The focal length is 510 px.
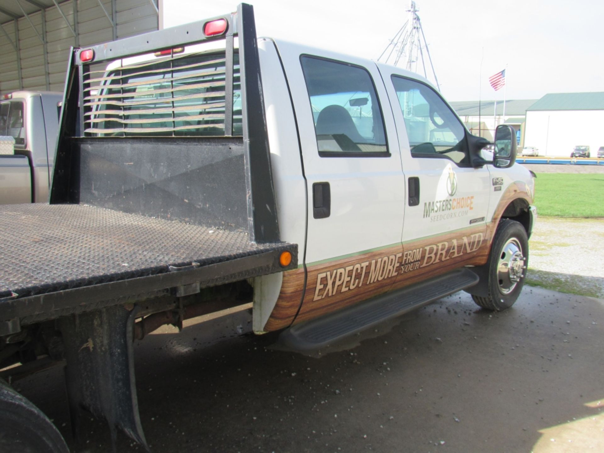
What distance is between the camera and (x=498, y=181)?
467cm

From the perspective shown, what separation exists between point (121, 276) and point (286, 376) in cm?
212

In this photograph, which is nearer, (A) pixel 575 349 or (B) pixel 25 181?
(A) pixel 575 349

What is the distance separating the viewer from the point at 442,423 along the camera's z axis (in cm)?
312

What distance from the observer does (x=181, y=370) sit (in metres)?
3.72

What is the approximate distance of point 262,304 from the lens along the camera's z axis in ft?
9.53

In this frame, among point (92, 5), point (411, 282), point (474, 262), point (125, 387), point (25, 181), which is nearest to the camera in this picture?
point (125, 387)

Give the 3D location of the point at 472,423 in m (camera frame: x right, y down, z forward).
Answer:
(1.05, 1.21, 3.13)

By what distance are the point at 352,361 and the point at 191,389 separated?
124 cm

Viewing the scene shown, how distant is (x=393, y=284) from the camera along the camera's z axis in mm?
3723

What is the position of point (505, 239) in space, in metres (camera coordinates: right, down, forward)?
(1.95, 0.12, 4.88)

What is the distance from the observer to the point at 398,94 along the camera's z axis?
149 inches

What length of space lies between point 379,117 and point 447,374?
1.95 metres

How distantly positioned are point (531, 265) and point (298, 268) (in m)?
5.25

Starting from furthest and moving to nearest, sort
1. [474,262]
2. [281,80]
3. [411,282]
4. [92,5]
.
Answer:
[92,5] > [474,262] > [411,282] > [281,80]

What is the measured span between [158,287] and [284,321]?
113 centimetres

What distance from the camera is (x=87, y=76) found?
3777 mm

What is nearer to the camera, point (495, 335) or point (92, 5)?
point (495, 335)

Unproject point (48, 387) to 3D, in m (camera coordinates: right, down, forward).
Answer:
(-1.70, 1.08, 3.42)

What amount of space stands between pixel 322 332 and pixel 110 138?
196cm

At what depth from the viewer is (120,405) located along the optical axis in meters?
2.22

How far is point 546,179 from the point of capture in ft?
75.9

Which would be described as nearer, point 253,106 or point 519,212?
point 253,106
